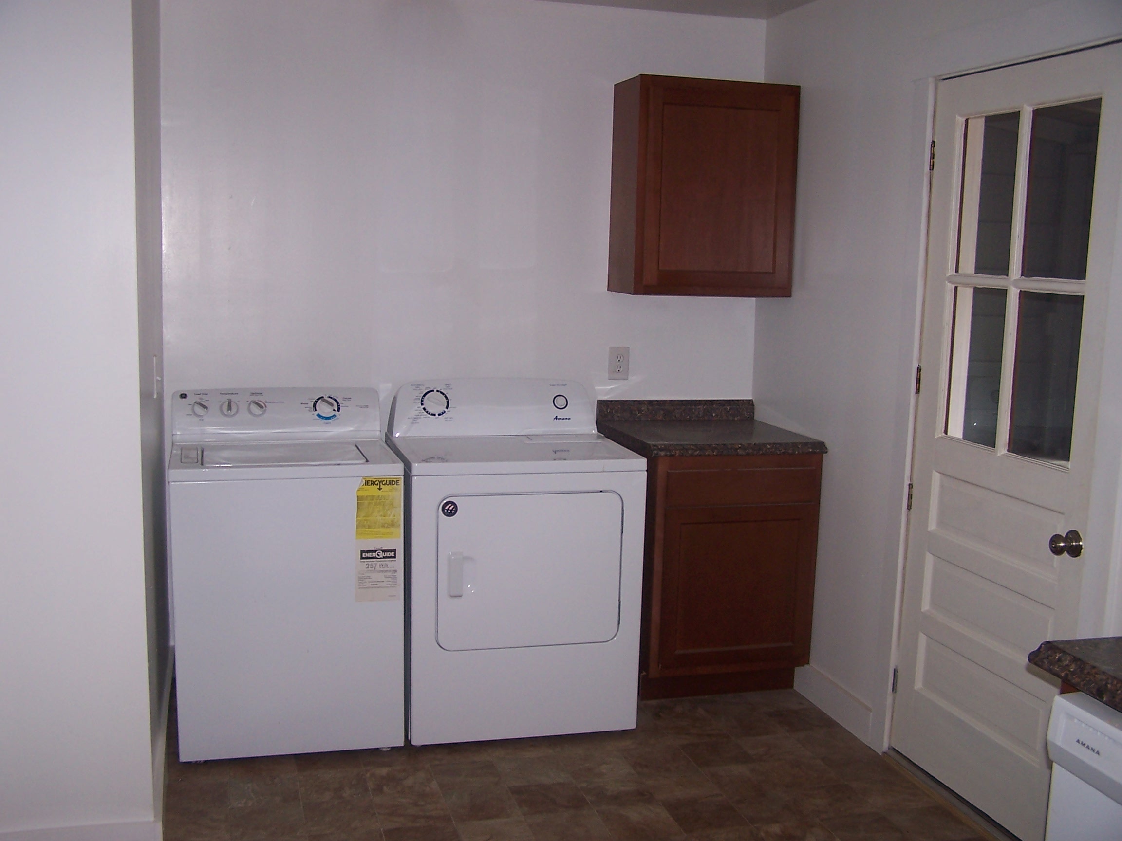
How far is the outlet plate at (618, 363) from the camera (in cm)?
465.7
